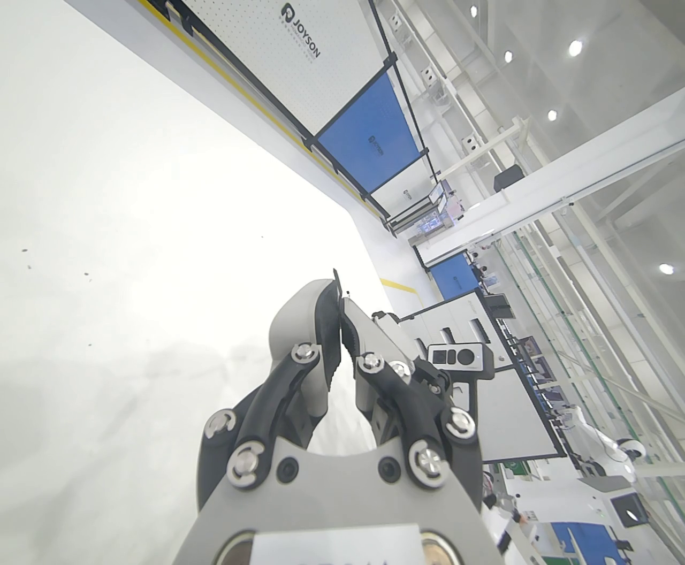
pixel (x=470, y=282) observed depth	13.3 ft
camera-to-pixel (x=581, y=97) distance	10.6 ft
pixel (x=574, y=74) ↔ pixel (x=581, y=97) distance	1.0 ft
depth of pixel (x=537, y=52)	11.4 ft
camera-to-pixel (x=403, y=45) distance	15.9 ft
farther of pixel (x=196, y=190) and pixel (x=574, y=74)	Pixel (x=574, y=74)
